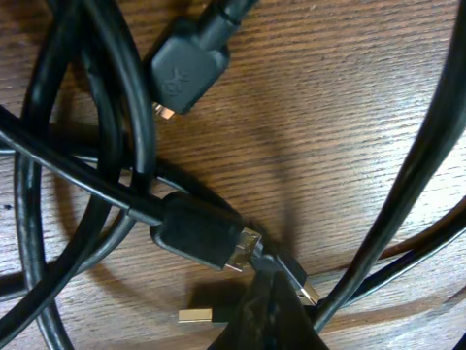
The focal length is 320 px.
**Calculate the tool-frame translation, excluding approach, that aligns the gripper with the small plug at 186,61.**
left by 2.0 centimeters, then up by 6.4 centimeters

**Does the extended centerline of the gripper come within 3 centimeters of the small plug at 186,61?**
no

